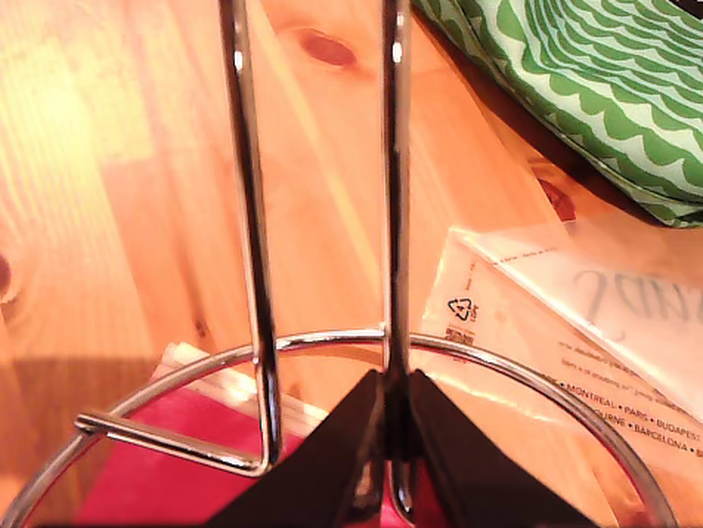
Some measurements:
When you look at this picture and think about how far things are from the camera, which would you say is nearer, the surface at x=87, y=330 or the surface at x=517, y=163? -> surface at x=87, y=330
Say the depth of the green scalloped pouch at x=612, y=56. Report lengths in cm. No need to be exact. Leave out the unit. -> 32
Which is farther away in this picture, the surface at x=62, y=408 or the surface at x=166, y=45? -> surface at x=166, y=45
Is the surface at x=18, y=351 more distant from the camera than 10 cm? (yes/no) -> yes
